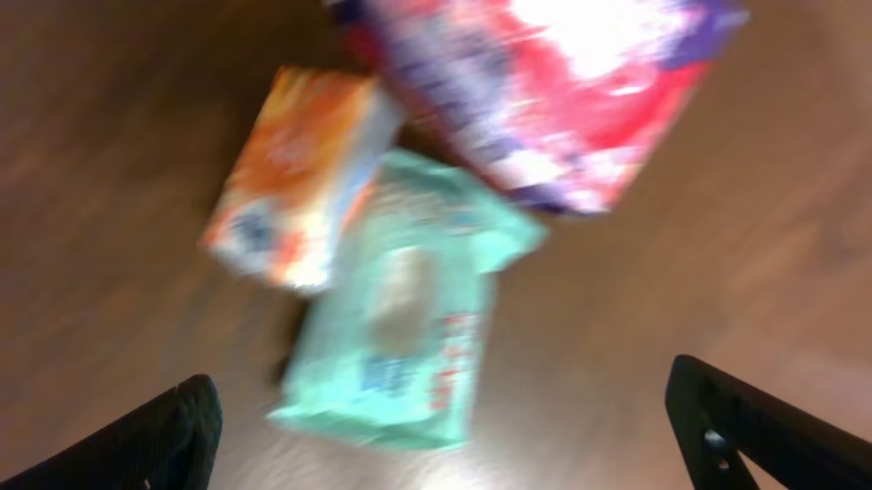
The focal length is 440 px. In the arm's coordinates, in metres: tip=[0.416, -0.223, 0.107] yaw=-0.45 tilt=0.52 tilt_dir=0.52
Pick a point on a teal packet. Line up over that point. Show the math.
Teal packet: pixel (383, 373)
Spot straight below the gripper: (369, 331)
Gap right in the image ≈ 0.005 m
Gap up in the image ≈ -0.018 m
Image right, in the arm's axes = (cos(yaw), sin(yaw)) = (cos(-0.45), sin(-0.45)) = (0.900, -0.435)
Image up, in the arm's axes = (-sin(yaw), cos(yaw)) = (0.435, 0.900)
Move = gap right × image right + gap up × image up = 0.005 × (0.900, -0.435) + (-0.018) × (0.435, 0.900) = (-0.003, -0.018) m
New position = tip + move = (0.416, -0.223) + (-0.003, -0.018) = (0.413, -0.241) m
Length of the move = √((-0.003)² + (-0.018)²) = 0.018 m
Lined up before the move (within 0.02 m)? 0.018 < 0.02, so yes
